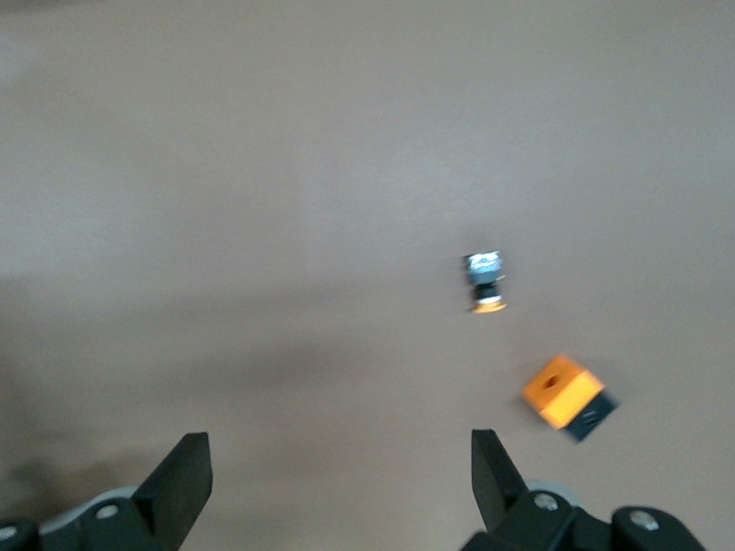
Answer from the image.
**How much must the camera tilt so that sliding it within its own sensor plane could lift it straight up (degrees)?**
83

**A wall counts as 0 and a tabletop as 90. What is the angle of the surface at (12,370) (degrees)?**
90

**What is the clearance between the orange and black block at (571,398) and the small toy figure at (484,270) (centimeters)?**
10.2

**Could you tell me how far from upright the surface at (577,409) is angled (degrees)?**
85

